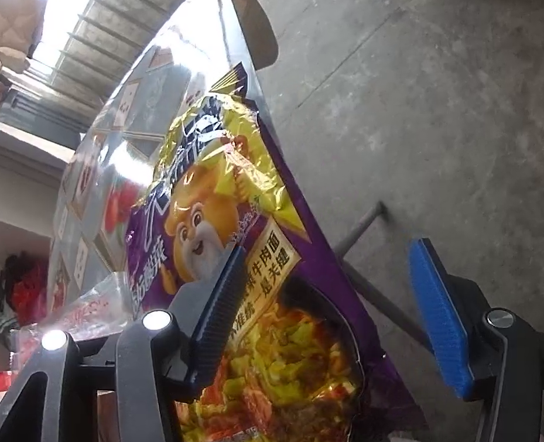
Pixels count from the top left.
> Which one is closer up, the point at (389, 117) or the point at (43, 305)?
the point at (389, 117)
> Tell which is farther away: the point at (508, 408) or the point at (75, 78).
the point at (75, 78)
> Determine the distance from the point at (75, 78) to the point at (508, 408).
around 269.2 centimetres
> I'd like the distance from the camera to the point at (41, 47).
around 183.1 centimetres
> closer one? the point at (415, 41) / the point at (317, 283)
the point at (317, 283)
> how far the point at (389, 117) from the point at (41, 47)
around 231.1 centimetres
